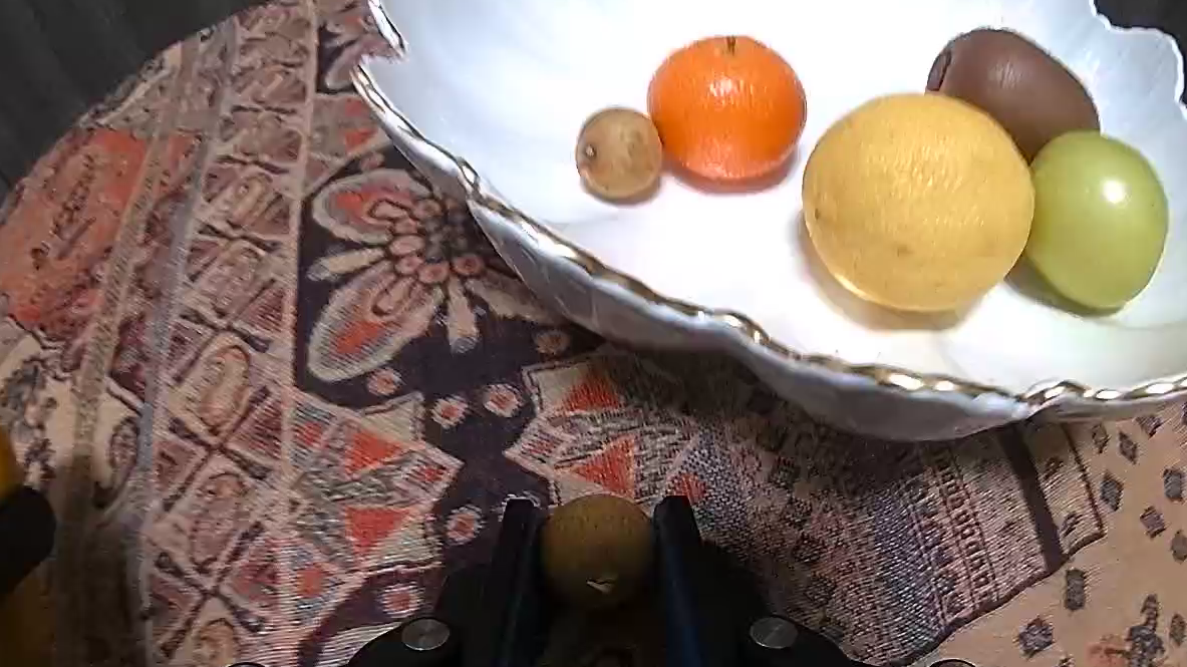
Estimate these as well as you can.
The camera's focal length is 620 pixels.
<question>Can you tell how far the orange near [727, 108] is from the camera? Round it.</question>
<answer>Approximately 16 centimeters</answer>
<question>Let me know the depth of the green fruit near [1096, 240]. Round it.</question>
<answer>Approximately 12 centimeters</answer>
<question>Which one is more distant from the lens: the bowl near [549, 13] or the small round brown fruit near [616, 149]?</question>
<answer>The bowl</answer>
